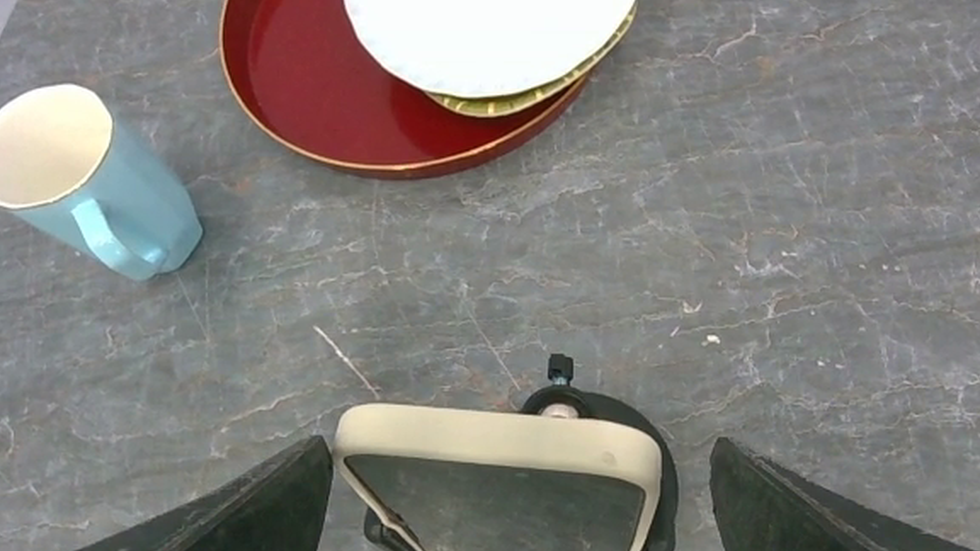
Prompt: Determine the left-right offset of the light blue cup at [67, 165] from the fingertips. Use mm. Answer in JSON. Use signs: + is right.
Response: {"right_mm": -278}

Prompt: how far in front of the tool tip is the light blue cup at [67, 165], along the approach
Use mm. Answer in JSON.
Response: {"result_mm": 273}

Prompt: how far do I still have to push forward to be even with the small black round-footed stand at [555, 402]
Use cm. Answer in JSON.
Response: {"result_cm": 5.6}

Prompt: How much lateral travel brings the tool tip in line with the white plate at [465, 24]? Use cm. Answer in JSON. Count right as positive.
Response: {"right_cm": -3.9}

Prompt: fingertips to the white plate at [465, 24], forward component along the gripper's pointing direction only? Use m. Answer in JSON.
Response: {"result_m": 0.400}

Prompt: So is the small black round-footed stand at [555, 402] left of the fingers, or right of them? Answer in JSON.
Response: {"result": "right"}

